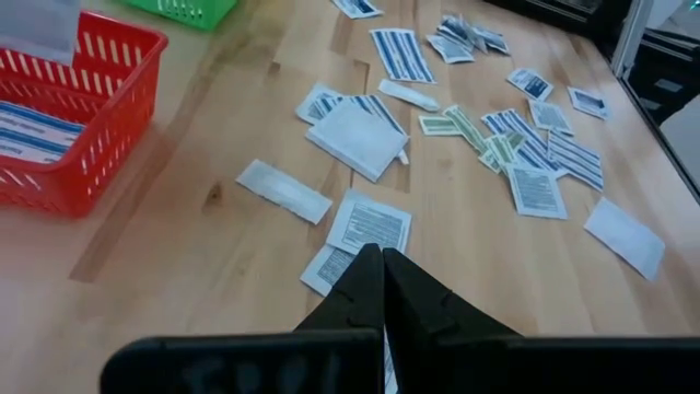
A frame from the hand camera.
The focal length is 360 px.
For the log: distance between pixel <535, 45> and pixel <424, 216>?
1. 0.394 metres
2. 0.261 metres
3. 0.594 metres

1.

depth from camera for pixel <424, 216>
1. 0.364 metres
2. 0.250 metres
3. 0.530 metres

2.

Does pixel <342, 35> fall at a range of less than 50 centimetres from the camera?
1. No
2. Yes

2.

